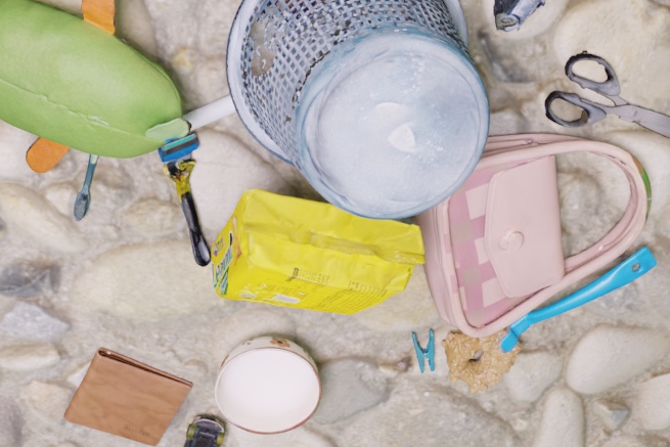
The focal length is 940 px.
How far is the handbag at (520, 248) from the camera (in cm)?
93.3
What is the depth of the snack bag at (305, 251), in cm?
86.5
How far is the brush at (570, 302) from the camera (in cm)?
99.8
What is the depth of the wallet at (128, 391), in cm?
104.5
